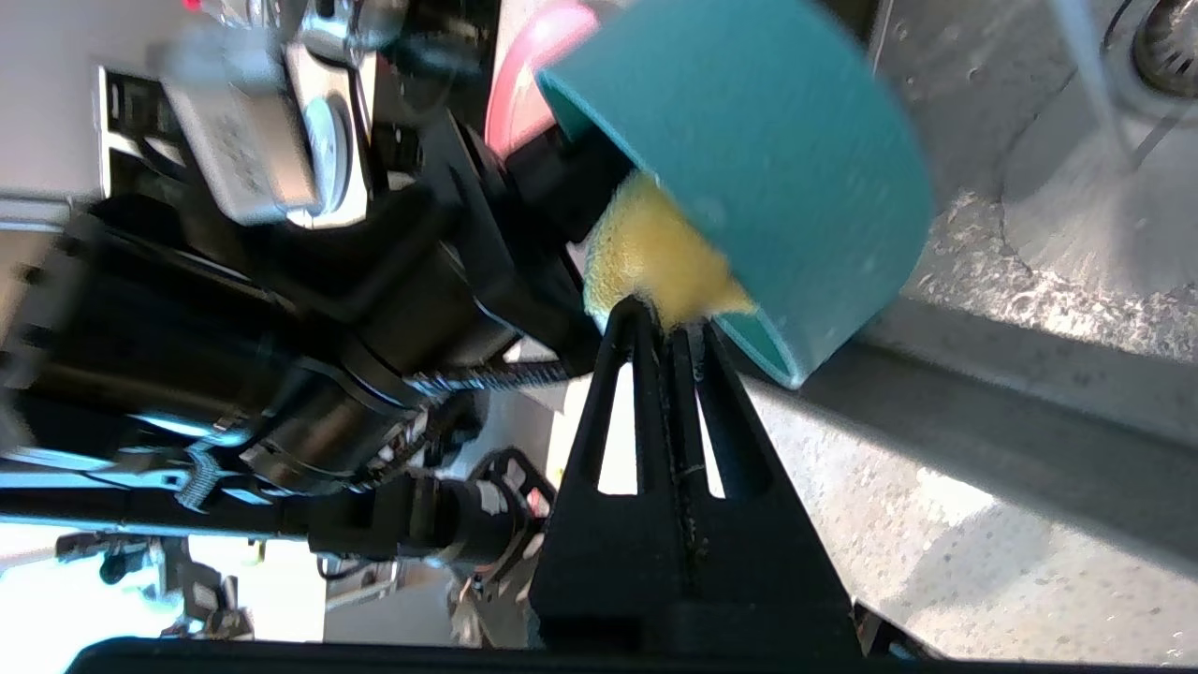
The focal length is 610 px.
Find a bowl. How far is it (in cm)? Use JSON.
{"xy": [777, 159], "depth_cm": 12.3}
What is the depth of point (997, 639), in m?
0.309
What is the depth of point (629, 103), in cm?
12.3
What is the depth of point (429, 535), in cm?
53.4
